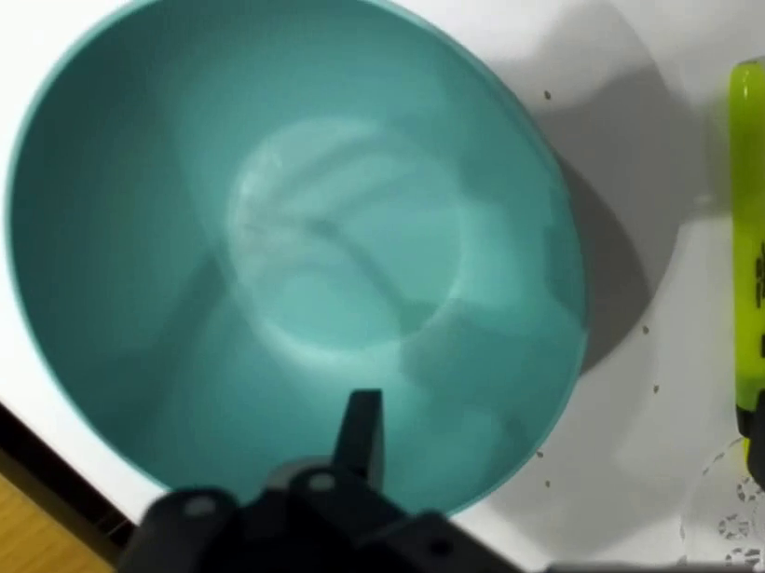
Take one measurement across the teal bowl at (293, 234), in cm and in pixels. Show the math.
Actual size: about 16.4 cm
Edges: (10, 255), (580, 255)
Size in pixels = 580 - 10 = 570 px
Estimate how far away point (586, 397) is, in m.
0.28
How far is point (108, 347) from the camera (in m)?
0.23
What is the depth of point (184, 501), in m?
0.11
